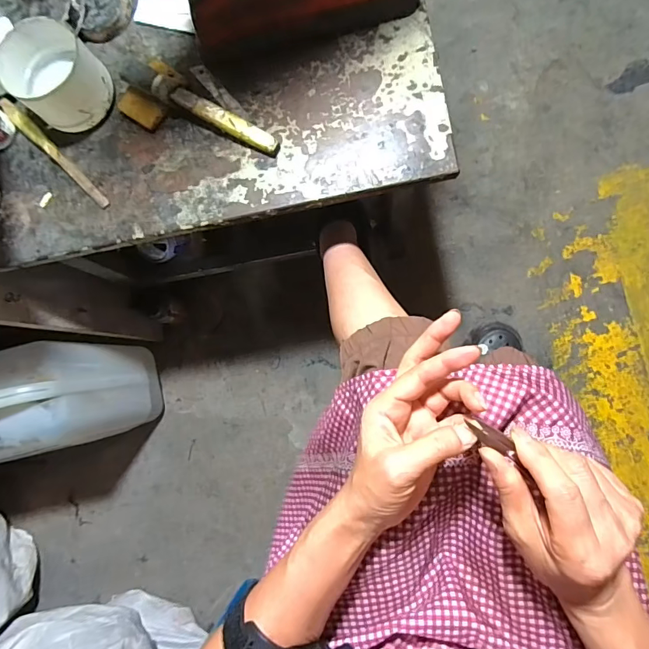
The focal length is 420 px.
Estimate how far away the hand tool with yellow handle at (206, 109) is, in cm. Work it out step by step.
Endpoints: (149, 67), (278, 153)
Physical span: about 16.6 cm
Span in pixels = sqrt((278 - 149)^2 + (153 - 67)^2) = 155 px
Distance from the camera = focal length * physical span / span in pixels = 420 * 16.6 / 155 = 45.0 cm
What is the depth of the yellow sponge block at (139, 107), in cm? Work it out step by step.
Endpoints: (120, 94), (162, 122)
Physical span: about 5.7 cm
Span in pixels = sqrt((162 - 120)^2 + (122 - 94)^2) = 50 px
Distance from the camera = focal length * physical span / span in pixels = 420 * 5.7 / 50 = 47.9 cm
